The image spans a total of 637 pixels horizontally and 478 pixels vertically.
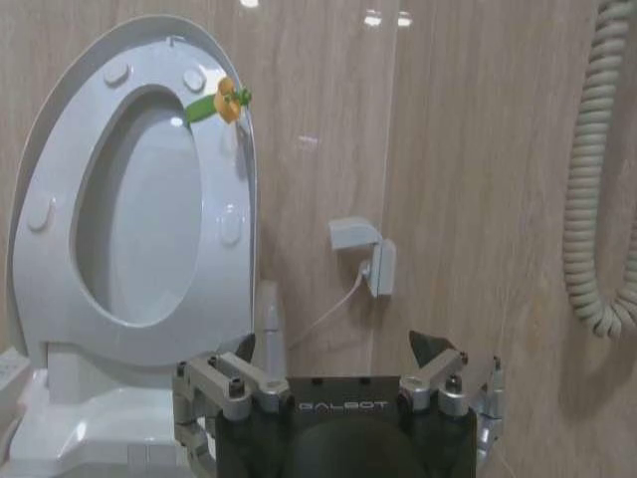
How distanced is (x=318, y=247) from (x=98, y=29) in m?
0.682

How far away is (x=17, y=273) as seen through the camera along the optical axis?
475mm

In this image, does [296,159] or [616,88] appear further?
[296,159]

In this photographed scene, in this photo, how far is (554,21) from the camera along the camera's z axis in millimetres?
306

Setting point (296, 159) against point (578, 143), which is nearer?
point (578, 143)

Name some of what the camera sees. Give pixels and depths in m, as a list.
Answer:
- lid [130,188]: 0.566 m

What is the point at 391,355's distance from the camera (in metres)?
0.716

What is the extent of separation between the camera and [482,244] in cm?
40.3

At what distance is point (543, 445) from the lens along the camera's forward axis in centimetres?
28.4

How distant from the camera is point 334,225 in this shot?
77.6 cm

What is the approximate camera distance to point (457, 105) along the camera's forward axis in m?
0.493

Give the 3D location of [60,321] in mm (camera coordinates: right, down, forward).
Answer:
(-397, 82, 486)

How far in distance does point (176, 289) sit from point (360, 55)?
59.6 cm

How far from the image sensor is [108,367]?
53.8 centimetres

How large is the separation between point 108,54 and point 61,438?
0.492 metres

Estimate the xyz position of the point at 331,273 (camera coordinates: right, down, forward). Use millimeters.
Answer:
(26, 48, 837)

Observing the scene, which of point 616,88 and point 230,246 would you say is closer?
point 616,88

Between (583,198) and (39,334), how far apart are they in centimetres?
69.1
